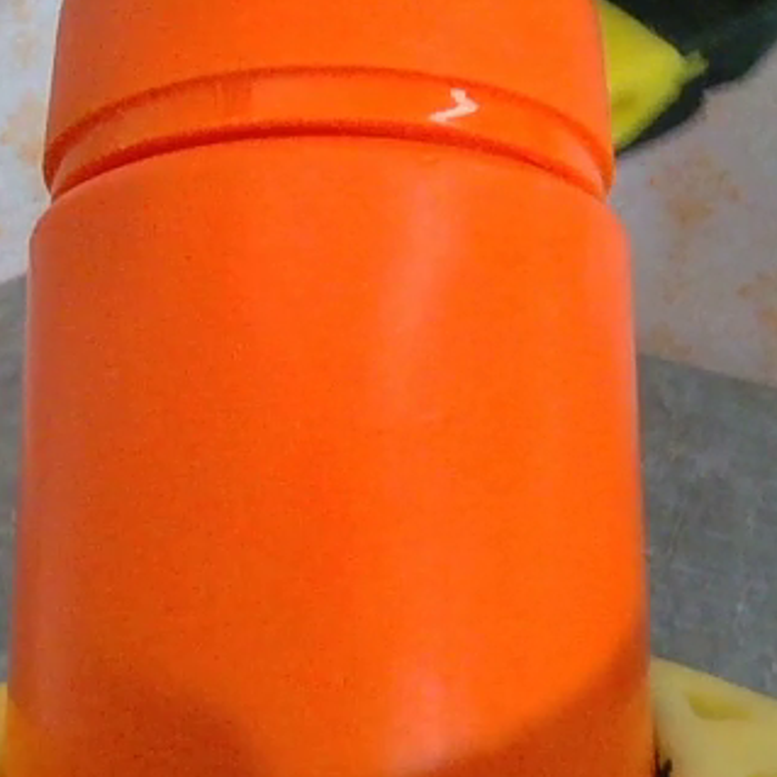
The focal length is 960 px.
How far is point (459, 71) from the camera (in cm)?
6.5
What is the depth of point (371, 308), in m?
0.060
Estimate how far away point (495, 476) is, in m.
0.062
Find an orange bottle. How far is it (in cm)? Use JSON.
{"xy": [330, 666], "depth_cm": 5.8}
